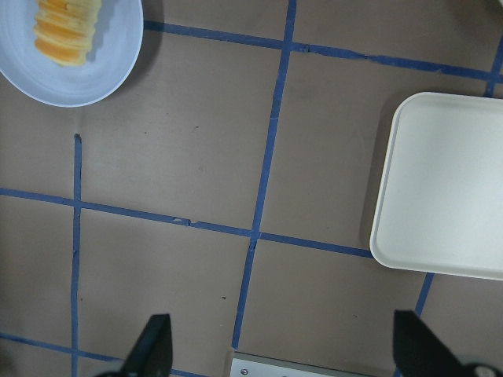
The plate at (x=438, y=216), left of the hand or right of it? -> right
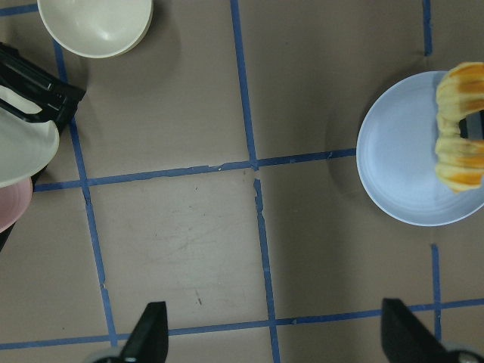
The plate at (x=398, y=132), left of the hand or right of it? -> right
